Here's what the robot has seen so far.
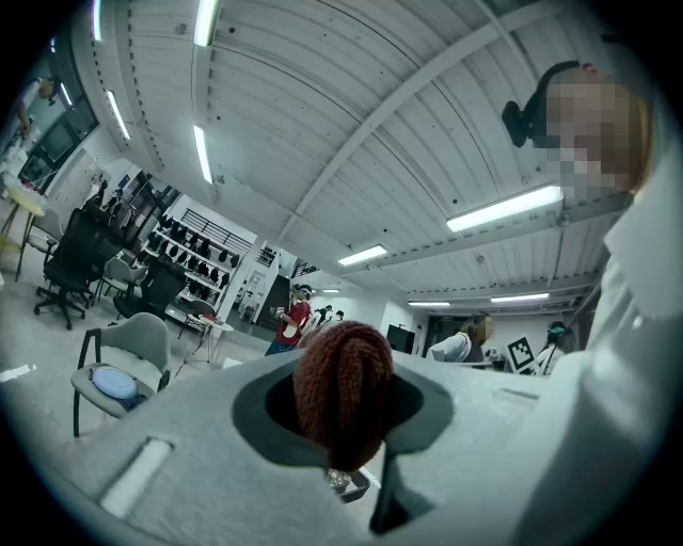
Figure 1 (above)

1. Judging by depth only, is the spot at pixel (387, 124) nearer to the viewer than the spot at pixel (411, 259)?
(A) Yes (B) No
A
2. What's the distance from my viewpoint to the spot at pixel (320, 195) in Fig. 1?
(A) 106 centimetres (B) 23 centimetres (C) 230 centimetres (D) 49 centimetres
C
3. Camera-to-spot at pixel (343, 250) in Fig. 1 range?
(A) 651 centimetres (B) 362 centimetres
B
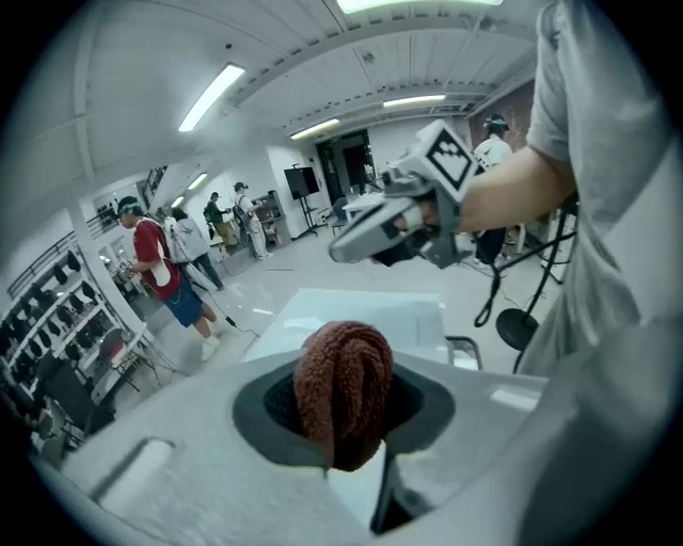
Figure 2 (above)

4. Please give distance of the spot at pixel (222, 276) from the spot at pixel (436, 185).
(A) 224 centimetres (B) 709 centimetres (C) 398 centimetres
C
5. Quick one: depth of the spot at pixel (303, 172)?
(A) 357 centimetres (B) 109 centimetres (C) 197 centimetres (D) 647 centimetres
A
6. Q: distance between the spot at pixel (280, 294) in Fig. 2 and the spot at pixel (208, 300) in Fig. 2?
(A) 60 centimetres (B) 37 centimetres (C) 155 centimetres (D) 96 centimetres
C
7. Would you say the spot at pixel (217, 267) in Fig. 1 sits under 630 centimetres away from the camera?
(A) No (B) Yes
B
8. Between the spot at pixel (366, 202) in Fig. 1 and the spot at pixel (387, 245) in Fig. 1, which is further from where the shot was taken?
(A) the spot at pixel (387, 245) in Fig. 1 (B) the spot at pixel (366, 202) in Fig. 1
A
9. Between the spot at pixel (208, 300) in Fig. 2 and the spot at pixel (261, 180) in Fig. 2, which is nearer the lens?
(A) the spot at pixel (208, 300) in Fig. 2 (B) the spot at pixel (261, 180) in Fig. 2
A
